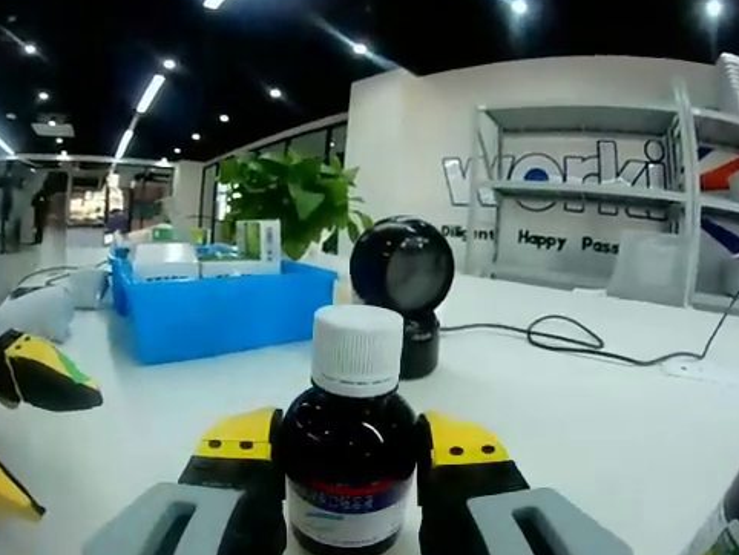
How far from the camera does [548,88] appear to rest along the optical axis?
6.839 ft

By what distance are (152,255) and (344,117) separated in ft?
14.04

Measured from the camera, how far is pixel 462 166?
2.64 m

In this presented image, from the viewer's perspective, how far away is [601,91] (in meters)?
1.79

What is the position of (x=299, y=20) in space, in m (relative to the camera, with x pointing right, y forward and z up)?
(-0.660, 2.326, 2.445)

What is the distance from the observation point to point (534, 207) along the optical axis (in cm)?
226.6

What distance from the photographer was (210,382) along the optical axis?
225 millimetres

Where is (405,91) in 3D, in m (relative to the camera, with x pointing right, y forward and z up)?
(0.361, 2.775, 1.809)

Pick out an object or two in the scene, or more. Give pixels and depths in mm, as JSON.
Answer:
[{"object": "medicine bottle", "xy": [350, 457], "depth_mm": 84}]

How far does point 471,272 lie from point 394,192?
117.5 centimetres

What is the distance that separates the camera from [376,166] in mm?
2990

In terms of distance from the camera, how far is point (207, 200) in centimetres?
579.6

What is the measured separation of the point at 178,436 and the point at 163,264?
19.1cm

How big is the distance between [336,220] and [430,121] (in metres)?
2.63

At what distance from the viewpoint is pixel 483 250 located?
2.52m

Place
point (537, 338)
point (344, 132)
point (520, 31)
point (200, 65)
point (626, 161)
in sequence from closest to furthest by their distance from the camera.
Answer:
point (537, 338), point (626, 161), point (520, 31), point (200, 65), point (344, 132)

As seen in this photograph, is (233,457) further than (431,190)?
No

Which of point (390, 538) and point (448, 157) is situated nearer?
point (390, 538)
